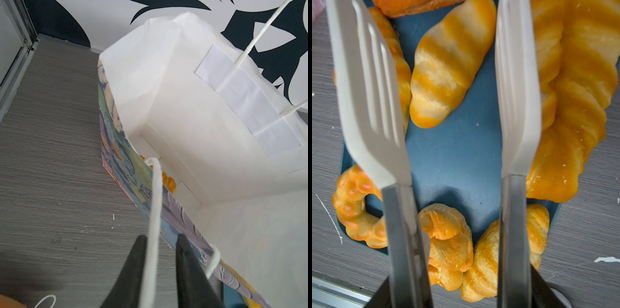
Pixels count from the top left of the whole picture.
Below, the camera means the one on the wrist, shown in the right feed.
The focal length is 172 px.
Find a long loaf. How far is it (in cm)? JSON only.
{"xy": [584, 93], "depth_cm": 14.9}
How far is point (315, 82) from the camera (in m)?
0.224
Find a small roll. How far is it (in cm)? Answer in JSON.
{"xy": [450, 67], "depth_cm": 16.2}
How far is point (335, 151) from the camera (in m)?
0.237
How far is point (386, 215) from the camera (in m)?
0.063
